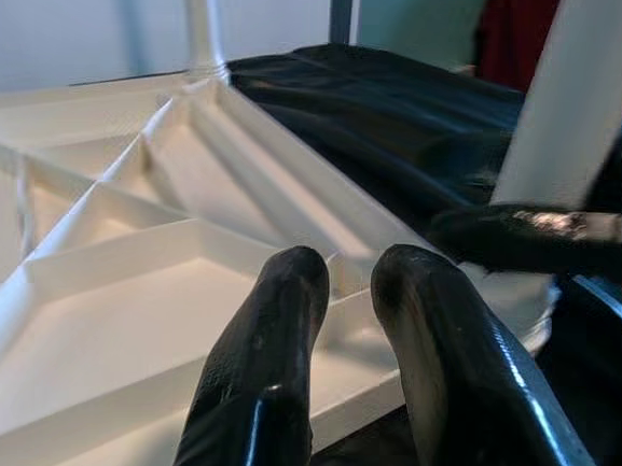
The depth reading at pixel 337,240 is 0.246 metres.
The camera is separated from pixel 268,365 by 0.061 metres.
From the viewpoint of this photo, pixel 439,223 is 0.133 metres away.
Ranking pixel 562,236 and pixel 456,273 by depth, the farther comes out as pixel 562,236.
